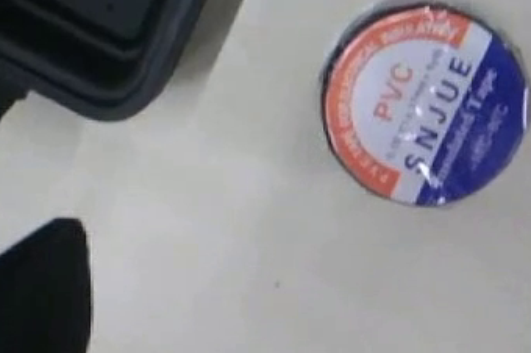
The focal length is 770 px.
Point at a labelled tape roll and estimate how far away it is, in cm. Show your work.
Location: (427, 105)
Edges: (333, 53), (512, 155)
Apparent size = √((512 − 333)² + (155 − 53)²) = 206 px
True size ≈ 5.2 cm
Distance = focal length × true size / apparent size = 770 × 5.2 / 206 = 19.4 cm
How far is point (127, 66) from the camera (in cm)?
20.7
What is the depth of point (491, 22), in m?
0.21
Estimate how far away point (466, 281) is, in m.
0.22
